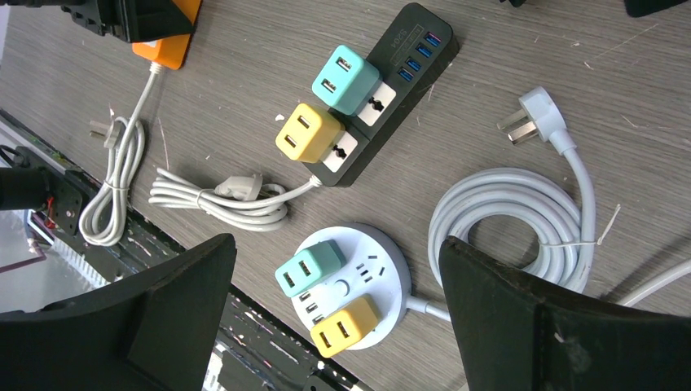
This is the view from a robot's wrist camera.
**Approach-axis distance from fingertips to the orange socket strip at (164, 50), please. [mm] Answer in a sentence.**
In the gripper's forward direction, the gap from the tips to the orange socket strip at (164, 50) measures 296 millimeters.

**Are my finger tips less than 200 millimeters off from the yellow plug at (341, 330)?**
yes

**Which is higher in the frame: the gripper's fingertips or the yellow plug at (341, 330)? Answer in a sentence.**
The gripper's fingertips are higher in the frame.

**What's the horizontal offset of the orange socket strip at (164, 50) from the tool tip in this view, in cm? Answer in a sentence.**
Seen from the wrist camera, the orange socket strip at (164, 50) is offset from the fingertips by 19.3 centimeters to the left.

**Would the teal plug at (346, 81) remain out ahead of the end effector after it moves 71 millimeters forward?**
yes

